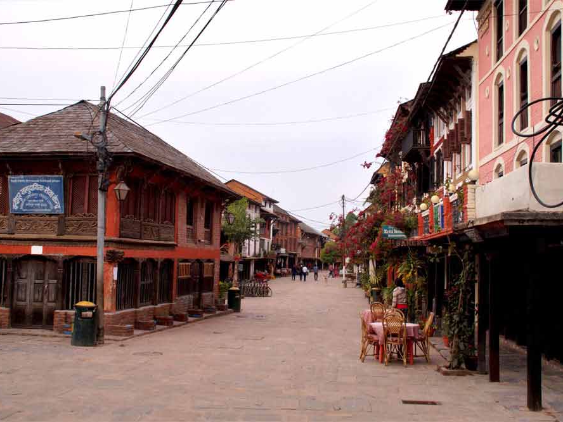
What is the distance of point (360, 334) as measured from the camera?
63.0 feet

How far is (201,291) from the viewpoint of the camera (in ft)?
84.8

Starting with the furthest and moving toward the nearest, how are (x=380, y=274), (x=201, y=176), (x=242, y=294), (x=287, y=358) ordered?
(x=242, y=294) → (x=380, y=274) → (x=201, y=176) → (x=287, y=358)

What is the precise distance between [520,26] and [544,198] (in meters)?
8.93

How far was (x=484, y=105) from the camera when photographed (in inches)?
728

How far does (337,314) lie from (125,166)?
43.2 ft

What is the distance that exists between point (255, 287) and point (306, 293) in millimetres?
4870

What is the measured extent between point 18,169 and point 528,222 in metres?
15.7

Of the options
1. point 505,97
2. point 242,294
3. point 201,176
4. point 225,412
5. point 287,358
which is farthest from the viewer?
point 242,294

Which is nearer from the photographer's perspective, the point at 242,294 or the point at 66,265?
the point at 66,265

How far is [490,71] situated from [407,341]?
9.51 metres

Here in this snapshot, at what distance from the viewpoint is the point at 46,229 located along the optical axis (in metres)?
18.1

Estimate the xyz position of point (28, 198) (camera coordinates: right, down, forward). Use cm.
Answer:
(-792, -41, 1816)

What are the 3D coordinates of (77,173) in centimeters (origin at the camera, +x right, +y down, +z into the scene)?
(-640, -118, 1822)

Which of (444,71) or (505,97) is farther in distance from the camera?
(444,71)

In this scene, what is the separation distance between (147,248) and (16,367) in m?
7.88

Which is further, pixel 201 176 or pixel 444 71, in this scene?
pixel 201 176

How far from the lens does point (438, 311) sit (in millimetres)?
21353

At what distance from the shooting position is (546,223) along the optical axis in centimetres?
834

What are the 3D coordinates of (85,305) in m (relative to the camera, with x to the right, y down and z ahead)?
(-5.27, 2.54, 15.64)

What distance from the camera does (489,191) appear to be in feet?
33.6

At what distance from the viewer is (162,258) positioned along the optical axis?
831 inches

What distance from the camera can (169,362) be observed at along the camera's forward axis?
1309 centimetres
